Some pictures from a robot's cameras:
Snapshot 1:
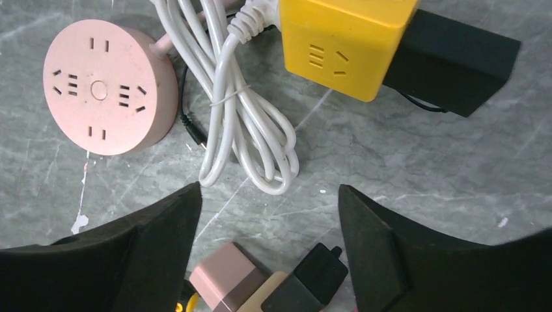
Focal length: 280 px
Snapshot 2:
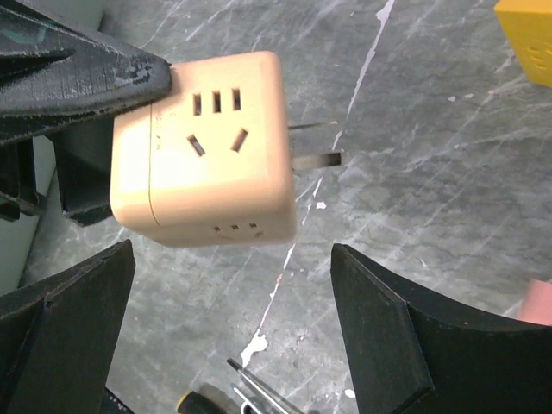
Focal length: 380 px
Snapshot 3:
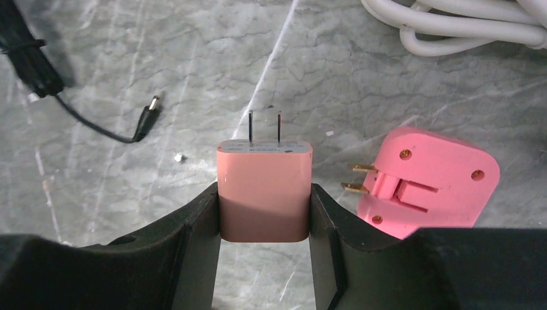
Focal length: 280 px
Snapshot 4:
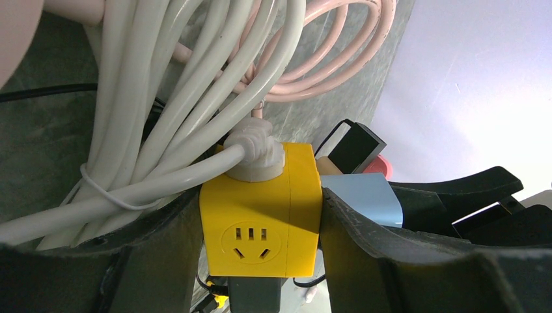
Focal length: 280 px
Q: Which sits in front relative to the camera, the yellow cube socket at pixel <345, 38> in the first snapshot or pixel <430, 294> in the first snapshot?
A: pixel <430, 294> in the first snapshot
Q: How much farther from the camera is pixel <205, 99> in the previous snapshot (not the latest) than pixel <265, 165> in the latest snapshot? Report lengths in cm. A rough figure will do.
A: 3
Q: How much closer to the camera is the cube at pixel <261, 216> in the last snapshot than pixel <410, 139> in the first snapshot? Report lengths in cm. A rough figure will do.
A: 7
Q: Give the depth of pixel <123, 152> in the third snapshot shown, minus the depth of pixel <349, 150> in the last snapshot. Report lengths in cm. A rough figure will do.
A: -10
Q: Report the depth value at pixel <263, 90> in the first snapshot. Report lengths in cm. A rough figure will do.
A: 21
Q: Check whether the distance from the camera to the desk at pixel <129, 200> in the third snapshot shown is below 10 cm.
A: nope
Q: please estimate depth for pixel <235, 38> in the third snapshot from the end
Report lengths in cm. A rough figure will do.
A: 36
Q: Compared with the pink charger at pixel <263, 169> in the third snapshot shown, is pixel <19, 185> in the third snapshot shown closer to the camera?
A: nope
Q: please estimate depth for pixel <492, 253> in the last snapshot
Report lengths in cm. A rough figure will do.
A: 3
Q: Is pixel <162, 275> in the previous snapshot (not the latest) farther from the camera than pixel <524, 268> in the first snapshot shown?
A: yep
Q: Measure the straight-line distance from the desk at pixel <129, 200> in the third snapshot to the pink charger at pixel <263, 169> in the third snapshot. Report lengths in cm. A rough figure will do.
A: 14
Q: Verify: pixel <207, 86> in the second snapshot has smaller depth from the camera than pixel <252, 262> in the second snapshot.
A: yep
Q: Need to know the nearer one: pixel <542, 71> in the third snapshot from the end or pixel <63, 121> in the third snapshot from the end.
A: pixel <63, 121> in the third snapshot from the end
